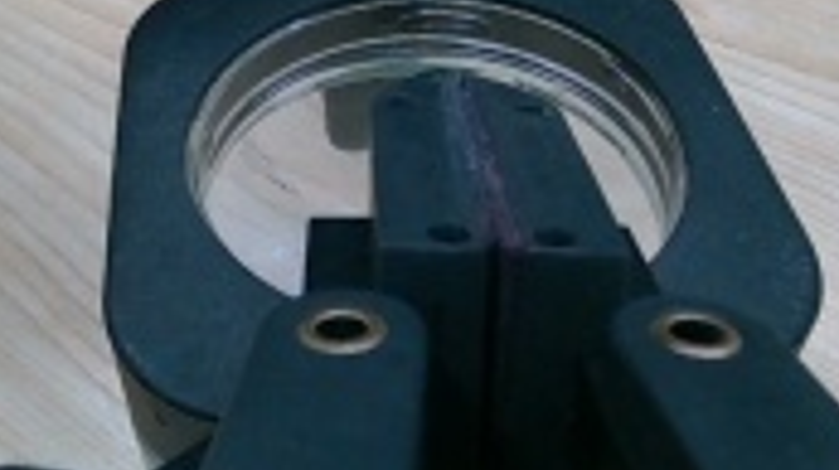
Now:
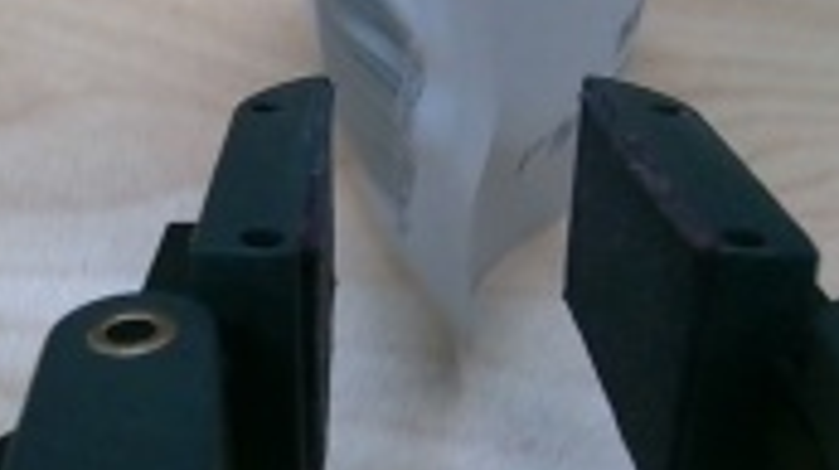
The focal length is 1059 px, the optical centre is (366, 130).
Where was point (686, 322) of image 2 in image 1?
on the gripper
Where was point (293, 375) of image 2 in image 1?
on the gripper
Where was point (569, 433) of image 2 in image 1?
out of view
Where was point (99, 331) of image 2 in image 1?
on the gripper
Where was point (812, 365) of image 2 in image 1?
on the gripper
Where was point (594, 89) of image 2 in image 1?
on the gripper
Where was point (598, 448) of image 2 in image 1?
out of view
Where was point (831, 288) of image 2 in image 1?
on the gripper
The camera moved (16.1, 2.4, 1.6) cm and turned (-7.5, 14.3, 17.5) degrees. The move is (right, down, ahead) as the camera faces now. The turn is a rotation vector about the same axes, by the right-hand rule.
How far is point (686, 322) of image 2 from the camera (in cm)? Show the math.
In image 1: it moves with the camera, so can't triangulate
Depth ≈ 7.5 cm
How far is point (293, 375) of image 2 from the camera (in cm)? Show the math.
In image 1: it moves with the camera, so can't triangulate
Depth ≈ 7.6 cm
